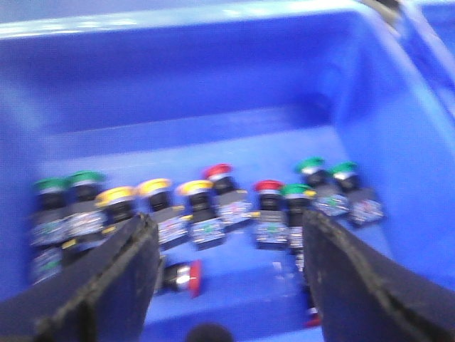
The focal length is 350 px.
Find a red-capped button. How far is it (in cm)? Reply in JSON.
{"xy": [218, 169], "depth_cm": 42.5}
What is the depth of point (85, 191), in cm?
39.5
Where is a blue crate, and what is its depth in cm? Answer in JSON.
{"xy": [261, 85], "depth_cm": 47.0}
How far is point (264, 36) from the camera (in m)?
0.398
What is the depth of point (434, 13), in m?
0.423
